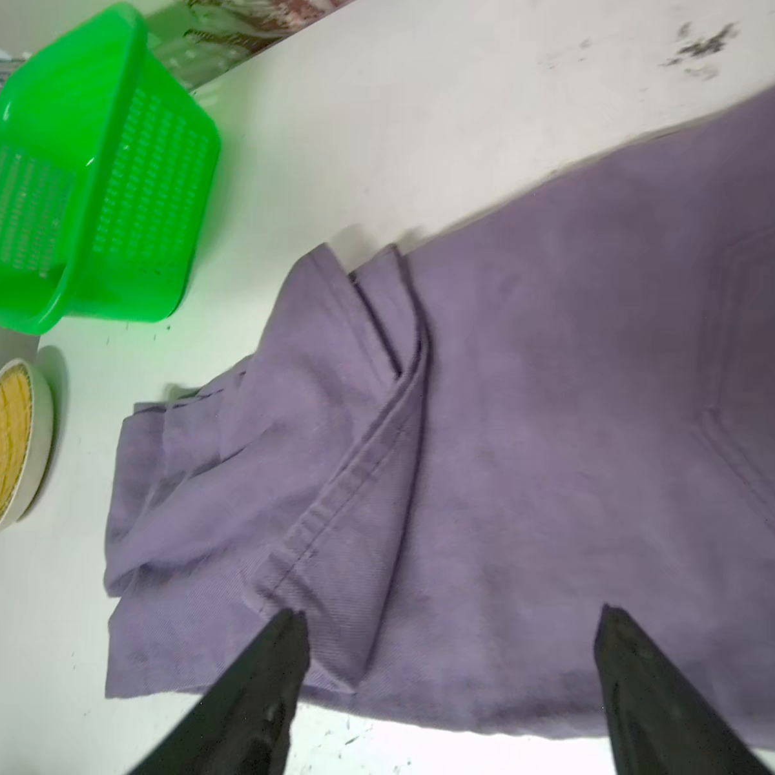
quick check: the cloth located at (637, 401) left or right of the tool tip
right

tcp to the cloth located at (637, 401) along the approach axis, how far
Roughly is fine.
about 11 centimetres

